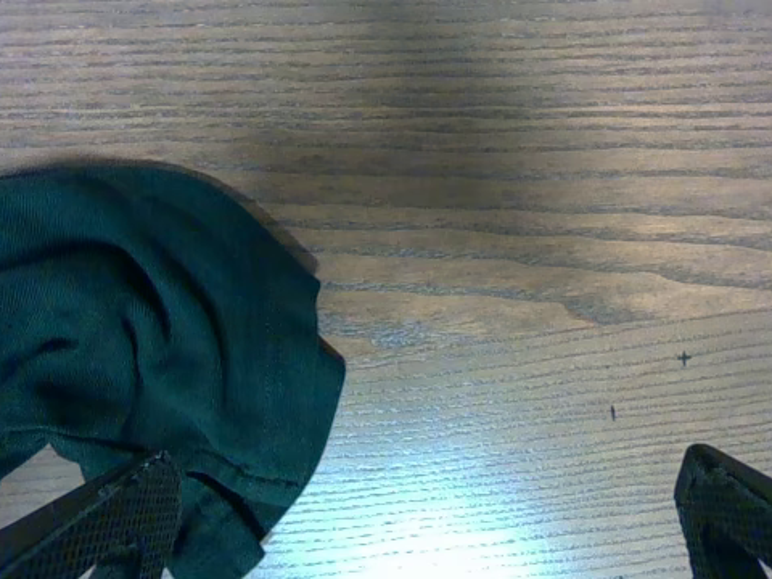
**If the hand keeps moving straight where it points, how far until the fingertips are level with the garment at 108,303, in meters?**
approx. 0.083 m

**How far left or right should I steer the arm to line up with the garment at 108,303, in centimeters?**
10.3 cm left

